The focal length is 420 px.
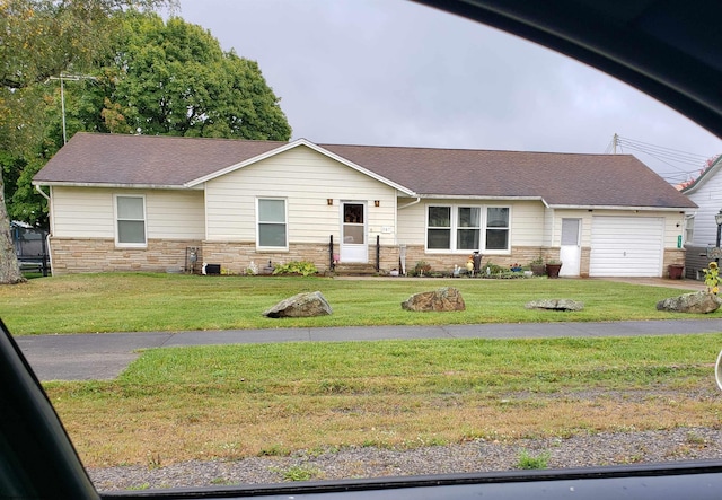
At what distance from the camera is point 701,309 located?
7652 mm

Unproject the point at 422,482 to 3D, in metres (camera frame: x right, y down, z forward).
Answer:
(0.26, 1.00, 1.83)

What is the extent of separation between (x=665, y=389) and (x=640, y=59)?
3951mm

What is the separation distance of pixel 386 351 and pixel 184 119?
24275 millimetres

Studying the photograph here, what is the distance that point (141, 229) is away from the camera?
44.0 ft

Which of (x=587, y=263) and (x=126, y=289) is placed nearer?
(x=126, y=289)

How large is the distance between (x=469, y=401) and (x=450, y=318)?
3340 millimetres

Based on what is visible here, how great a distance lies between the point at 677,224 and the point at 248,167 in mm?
14910

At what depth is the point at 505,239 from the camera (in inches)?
585

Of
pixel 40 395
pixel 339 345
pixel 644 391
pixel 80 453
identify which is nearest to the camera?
pixel 40 395

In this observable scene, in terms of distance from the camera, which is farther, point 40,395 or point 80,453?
point 80,453

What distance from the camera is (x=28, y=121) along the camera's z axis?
426 inches

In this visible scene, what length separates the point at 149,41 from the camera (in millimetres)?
24516

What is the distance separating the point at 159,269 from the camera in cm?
1344

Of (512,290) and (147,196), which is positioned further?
(147,196)

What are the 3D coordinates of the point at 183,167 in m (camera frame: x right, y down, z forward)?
(-5.95, -2.76, 14.23)

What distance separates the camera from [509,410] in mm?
3355

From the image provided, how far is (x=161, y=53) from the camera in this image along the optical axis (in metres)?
23.9

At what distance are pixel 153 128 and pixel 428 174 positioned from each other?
58.2 ft

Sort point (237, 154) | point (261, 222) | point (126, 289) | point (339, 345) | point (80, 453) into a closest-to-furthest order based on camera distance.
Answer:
point (80, 453) → point (339, 345) → point (126, 289) → point (261, 222) → point (237, 154)

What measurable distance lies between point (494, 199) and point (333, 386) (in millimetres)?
11860

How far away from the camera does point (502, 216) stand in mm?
14797

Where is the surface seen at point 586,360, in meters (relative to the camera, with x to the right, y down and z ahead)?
(2.49, 1.22, 4.70)
